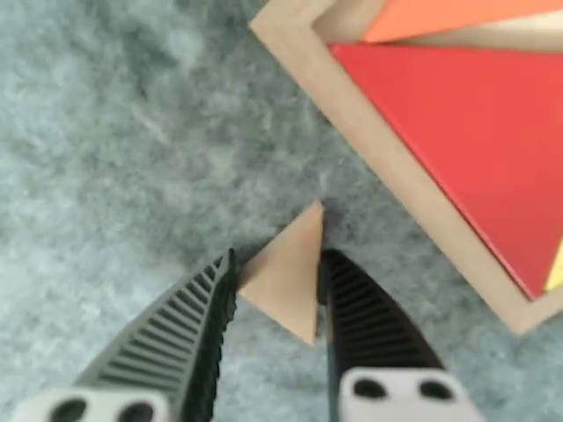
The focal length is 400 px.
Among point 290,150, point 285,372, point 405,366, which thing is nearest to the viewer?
point 405,366

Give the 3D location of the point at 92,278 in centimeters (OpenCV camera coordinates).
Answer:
(-5.6, 1.9, 11.9)

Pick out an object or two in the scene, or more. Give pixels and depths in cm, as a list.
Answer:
- small tan wooden triangle [287,282]: 11.1 cm

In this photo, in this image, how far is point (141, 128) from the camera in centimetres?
10.1

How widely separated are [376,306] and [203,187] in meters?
0.054

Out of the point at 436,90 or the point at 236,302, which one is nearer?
the point at 436,90

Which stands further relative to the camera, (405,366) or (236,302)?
(236,302)

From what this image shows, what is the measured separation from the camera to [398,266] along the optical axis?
117 mm

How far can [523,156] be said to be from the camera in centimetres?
9.5

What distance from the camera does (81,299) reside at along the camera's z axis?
0.401ft

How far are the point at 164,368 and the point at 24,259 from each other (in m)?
0.065

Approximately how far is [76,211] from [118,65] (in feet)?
0.138

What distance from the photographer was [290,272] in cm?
11.0

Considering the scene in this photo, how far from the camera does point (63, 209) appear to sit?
0.111 metres

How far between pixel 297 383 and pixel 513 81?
0.109 metres

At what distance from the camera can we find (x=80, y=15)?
3.53 inches

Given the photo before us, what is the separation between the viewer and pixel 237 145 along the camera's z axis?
103 mm

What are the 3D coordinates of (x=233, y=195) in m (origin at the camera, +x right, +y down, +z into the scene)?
(-0.013, -0.005, 0.108)
